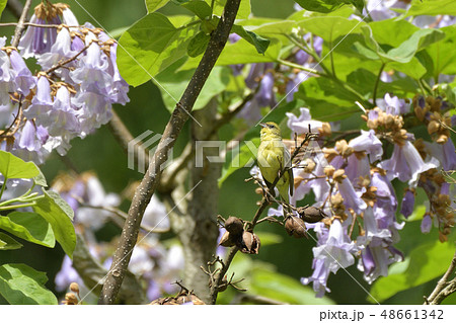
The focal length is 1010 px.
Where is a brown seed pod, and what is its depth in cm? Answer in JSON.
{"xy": [311, 214], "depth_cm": 114.5}
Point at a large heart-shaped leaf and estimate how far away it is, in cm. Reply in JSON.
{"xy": [58, 219], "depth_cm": 130.9}
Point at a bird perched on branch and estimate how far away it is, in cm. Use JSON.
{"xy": [275, 160], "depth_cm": 131.3}
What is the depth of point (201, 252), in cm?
183.0
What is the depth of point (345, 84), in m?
1.644
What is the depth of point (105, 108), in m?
1.434
